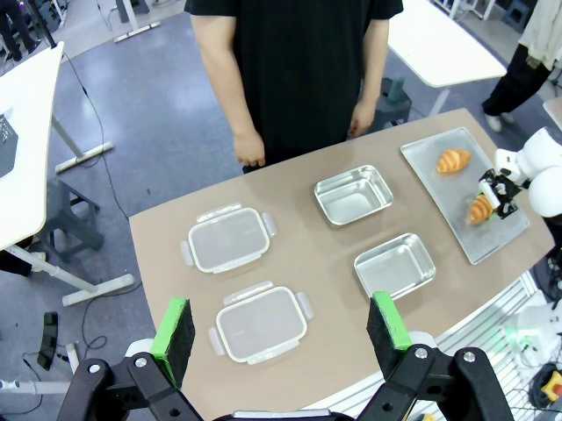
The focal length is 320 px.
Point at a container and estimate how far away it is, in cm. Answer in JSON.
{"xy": [356, 193], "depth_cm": 84.3}
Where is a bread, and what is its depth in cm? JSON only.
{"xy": [453, 160], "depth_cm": 84.3}
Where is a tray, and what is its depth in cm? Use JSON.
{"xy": [453, 192], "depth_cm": 84.7}
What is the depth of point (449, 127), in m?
0.96
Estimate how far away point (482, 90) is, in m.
2.32
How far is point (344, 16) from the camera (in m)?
0.61
